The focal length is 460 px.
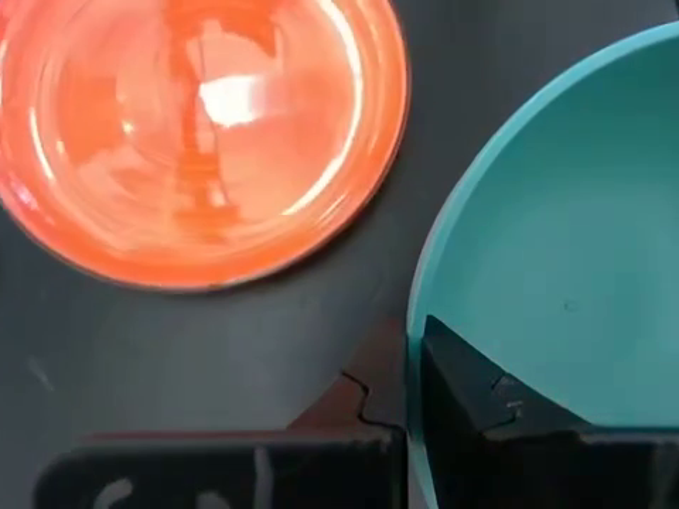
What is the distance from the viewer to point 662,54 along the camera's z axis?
92 millimetres

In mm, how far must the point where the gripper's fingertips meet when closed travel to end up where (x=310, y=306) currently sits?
188

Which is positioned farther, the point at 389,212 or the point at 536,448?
the point at 389,212

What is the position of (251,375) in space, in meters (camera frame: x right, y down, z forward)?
(-0.054, 0.075, 0.286)

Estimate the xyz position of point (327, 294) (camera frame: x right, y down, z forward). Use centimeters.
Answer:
(-0.7, 2.6, 29.4)

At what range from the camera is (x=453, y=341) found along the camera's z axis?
0.087 m

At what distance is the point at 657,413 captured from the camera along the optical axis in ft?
0.457

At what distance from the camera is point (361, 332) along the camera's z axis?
289 mm

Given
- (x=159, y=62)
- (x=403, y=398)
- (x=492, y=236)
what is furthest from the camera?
(x=159, y=62)

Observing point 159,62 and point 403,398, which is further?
point 159,62

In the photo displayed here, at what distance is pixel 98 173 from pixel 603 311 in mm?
294

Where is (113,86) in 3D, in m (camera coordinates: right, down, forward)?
(-0.149, -0.111, 0.313)

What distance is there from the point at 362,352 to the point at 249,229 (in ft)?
0.709

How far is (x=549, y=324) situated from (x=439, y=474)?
75 mm

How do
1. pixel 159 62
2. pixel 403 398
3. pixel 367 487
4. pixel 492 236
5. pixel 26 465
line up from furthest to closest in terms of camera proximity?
pixel 159 62 → pixel 26 465 → pixel 492 236 → pixel 403 398 → pixel 367 487

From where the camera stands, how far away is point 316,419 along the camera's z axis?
2.38 inches

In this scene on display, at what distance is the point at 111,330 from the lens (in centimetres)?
29.3

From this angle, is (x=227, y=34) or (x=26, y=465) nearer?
(x=26, y=465)

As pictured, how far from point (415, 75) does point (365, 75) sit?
0.143ft

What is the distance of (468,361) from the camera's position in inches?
3.05

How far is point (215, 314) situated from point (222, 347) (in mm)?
21

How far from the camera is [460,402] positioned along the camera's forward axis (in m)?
0.065

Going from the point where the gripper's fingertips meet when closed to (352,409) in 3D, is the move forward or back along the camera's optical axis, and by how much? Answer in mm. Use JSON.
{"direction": "back", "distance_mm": 46}

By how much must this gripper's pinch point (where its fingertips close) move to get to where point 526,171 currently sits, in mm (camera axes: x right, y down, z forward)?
(31, -41, 7)

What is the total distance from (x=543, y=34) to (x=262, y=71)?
20.4 cm

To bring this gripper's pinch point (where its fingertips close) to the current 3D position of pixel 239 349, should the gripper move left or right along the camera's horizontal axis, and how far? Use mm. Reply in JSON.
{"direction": "left", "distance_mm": 79}

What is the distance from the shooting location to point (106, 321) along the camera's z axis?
0.294 metres
